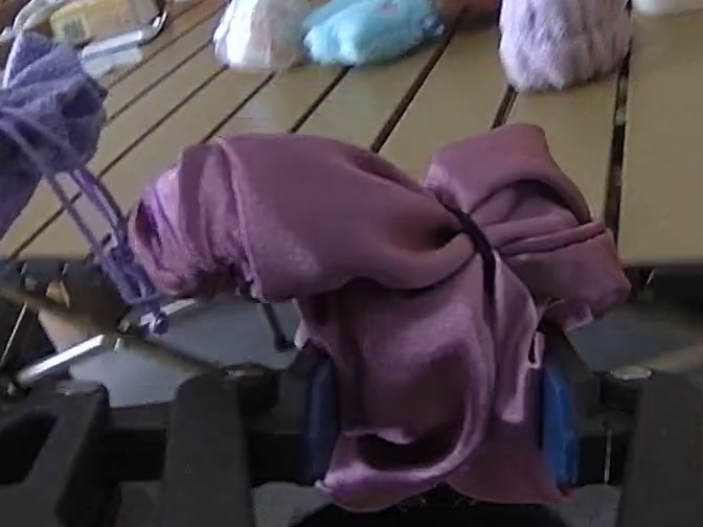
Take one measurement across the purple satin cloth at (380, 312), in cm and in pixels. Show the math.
Physical span ≈ 5.8 cm
Endpoints: (374, 153), (388, 507)
Apparent span = √((388 − 374)² + (507 − 153)²) = 354 px
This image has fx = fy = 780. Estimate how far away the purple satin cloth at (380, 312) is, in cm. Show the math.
Depth = focal length × physical span / apparent span = 780 × 5.8 / 354 = 12.8 cm
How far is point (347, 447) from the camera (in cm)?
11.7
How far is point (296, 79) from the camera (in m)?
0.506
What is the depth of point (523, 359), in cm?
11.6
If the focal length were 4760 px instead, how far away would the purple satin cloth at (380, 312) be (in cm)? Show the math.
Depth = focal length × physical span / apparent span = 4760 × 5.8 / 354 = 78.0 cm
